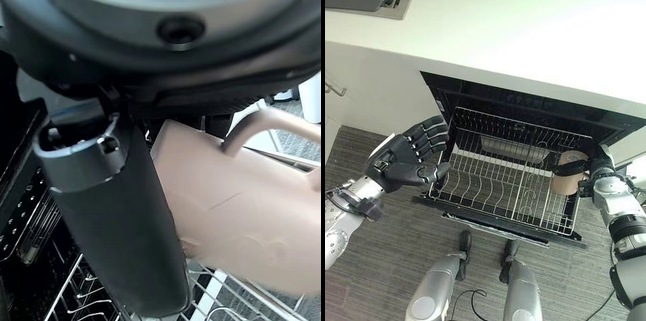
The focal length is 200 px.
Of the surface at (219, 23) and the surface at (287, 257), the more distant from the viewpoint is the surface at (287, 257).
Straight-line distance, the surface at (287, 257) to the surface at (243, 277): 2.1 cm.
The surface at (243, 277) lies at roughly 9.2 cm from the camera.
The estimated depth of the surface at (288, 120) from the camera is 8.0 cm.
